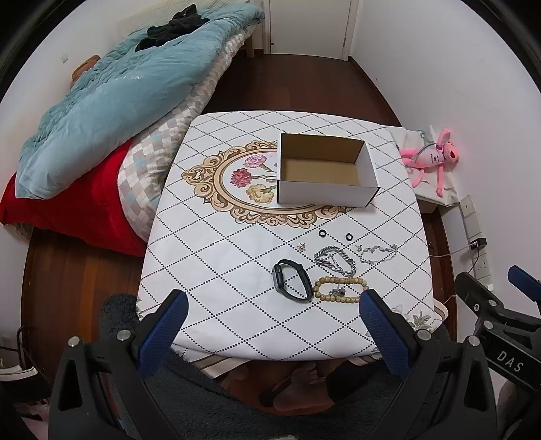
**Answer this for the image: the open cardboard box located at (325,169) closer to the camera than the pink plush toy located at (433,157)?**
yes

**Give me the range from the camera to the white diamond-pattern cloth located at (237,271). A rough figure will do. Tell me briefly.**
About 331 mm.

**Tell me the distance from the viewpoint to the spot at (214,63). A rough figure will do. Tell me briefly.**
It's roughly 657 mm from the lens.

